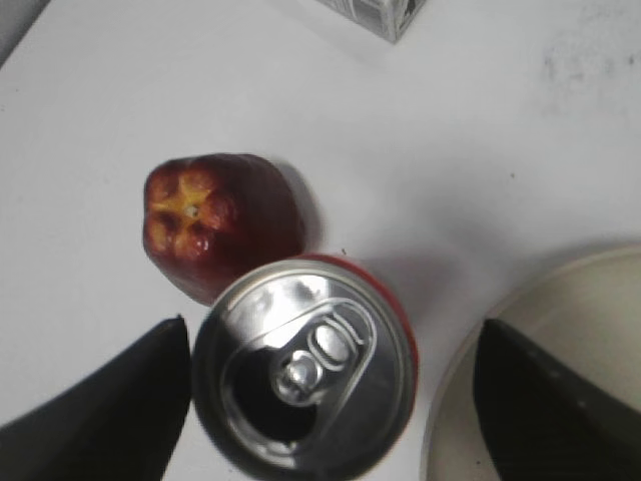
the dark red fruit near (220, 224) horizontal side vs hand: left
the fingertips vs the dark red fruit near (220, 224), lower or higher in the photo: lower
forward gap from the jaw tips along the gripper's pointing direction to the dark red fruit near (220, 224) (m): 0.077
